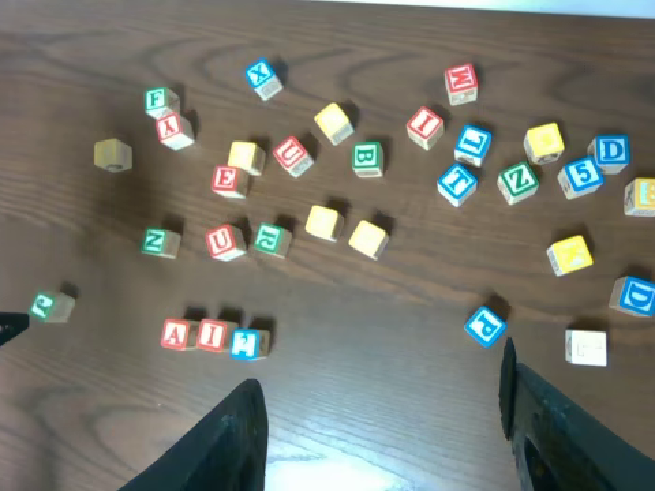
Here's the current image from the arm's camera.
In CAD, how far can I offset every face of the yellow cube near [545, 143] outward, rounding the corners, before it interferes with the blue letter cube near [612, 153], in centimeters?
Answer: 2.5 cm
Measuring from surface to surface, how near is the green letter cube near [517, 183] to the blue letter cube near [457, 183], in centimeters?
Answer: 2.2 cm
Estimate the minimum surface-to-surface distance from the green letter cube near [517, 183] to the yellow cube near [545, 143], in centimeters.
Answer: 1.1 cm
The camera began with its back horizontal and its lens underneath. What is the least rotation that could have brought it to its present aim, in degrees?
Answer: 19°
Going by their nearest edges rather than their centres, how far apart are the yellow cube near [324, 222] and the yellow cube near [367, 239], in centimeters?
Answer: 1.9 cm
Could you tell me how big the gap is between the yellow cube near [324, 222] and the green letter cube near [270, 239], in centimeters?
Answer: 2.5 cm
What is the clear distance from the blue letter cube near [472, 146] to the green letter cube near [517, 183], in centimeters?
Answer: 2.3 cm
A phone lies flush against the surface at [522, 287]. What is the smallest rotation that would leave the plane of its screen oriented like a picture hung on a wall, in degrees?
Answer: 90°
